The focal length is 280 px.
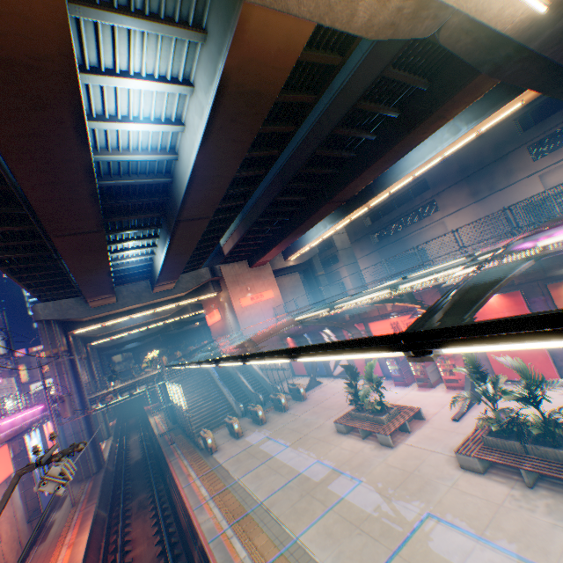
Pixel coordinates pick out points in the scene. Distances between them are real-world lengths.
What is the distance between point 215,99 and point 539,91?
15.7 metres

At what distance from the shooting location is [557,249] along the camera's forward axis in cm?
393

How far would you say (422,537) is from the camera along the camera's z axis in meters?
7.94

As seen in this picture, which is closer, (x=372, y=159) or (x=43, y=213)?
(x=43, y=213)

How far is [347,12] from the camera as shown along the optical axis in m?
6.30

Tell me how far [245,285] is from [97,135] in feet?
80.5

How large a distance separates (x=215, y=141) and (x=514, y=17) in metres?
9.08

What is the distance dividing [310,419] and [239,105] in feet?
59.8

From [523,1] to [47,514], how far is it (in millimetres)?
32178

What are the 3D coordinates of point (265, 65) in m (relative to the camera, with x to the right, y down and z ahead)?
(-0.46, -6.04, 7.87)

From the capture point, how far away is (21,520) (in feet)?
48.1

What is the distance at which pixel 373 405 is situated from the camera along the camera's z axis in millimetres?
14617

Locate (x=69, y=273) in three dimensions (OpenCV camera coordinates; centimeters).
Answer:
(-1367, -54, 1811)

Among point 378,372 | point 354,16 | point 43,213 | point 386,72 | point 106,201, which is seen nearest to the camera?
point 354,16

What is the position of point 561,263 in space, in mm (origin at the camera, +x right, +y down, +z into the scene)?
(11656, -750, 11711)

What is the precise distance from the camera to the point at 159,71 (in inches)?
342

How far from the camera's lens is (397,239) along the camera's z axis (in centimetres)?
4103

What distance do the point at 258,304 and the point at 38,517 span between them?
926 inches

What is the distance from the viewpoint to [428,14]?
7754mm

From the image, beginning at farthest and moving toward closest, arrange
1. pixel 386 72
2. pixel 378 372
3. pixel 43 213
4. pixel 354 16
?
pixel 378 372
pixel 386 72
pixel 43 213
pixel 354 16

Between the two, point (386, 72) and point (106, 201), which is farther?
point (106, 201)

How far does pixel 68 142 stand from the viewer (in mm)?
8070

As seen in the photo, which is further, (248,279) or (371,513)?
(248,279)
